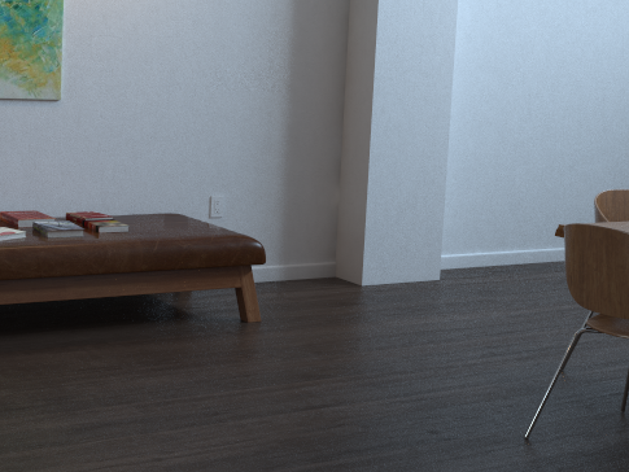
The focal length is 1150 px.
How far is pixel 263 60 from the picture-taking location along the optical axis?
6716mm

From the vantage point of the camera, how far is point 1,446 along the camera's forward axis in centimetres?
392

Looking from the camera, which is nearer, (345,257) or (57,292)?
(57,292)

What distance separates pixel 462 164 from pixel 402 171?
0.78 meters

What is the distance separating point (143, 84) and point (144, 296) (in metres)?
1.17

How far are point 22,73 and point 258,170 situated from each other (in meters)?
1.54

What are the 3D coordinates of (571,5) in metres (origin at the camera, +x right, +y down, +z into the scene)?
(1.79, -1.60, 7.95)

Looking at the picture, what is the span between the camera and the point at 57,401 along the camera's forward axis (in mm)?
4439

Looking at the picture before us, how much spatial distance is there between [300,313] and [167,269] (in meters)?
0.90

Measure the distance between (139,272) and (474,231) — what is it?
2959mm

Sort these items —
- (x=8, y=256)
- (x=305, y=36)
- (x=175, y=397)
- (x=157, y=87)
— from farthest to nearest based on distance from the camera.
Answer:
(x=305, y=36), (x=157, y=87), (x=8, y=256), (x=175, y=397)

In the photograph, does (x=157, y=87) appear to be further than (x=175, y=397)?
Yes

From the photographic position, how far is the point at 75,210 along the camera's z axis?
20.5 feet

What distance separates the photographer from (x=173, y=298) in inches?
250

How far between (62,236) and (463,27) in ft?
10.7

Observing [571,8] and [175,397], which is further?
[571,8]

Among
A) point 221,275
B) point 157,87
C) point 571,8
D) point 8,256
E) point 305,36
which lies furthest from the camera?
point 571,8

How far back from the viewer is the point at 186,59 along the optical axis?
645 cm

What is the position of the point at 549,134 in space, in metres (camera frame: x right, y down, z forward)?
(1.64, -0.71, 8.03)

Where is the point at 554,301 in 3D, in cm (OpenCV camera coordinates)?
(142, 39, 683)

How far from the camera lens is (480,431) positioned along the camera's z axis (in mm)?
4356

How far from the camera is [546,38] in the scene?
788cm

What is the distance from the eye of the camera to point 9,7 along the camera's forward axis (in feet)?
19.2
